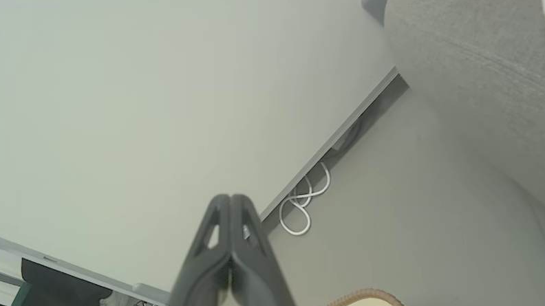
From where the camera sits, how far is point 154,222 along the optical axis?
84.6 centimetres

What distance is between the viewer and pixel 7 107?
639 millimetres

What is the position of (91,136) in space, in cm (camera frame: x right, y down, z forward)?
(-39.7, -3.8, 70.5)

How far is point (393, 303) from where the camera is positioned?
397 mm

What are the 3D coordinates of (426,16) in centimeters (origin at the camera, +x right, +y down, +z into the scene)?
(14.0, -12.4, 33.5)

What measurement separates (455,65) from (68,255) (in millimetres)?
962

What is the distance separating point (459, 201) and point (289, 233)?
0.425 meters

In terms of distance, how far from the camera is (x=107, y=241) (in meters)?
0.846

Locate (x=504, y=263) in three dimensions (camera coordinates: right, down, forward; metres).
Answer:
(0.324, 0.154, 0.487)

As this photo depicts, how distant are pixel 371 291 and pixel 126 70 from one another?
1.921ft

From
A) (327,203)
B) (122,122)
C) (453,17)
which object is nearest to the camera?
(453,17)

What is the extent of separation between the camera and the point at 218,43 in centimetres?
67.5

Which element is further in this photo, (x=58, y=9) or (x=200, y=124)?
(x=200, y=124)

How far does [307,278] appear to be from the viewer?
29.98 inches

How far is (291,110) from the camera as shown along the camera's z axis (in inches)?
30.54

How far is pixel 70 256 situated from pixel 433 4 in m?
0.964

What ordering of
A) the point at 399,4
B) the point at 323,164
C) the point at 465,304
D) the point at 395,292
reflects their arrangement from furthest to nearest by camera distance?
the point at 323,164
the point at 395,292
the point at 465,304
the point at 399,4

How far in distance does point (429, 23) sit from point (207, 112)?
495 millimetres

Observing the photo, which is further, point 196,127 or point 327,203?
point 327,203

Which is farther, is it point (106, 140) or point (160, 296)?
point (160, 296)

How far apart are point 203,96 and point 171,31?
0.140m

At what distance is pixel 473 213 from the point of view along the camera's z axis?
0.561m

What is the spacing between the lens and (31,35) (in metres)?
0.593
